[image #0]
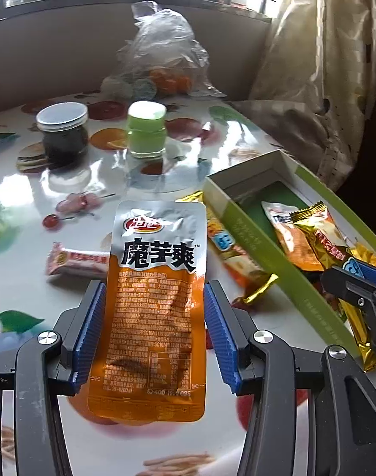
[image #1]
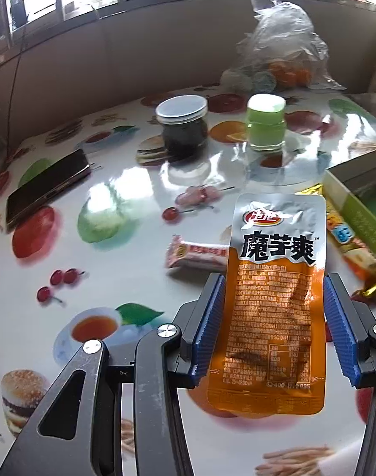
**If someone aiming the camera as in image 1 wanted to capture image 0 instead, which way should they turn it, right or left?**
Right

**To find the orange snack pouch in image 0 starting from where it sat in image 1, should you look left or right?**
Left

